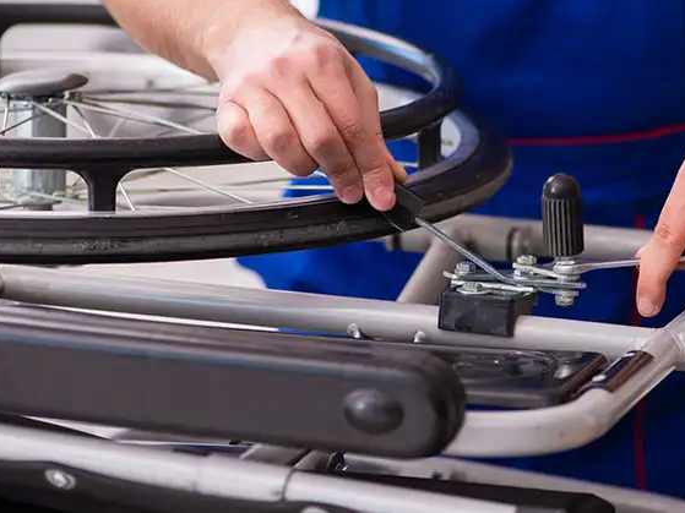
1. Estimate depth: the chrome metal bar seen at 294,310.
126.8 centimetres, roughly.
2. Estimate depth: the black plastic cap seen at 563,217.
125.2 centimetres, roughly.
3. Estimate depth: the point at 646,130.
163.1 centimetres, roughly.
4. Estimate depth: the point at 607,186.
162.9 centimetres, roughly.
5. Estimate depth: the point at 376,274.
165.7 centimetres, roughly.
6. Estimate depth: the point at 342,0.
170.0 centimetres, roughly.
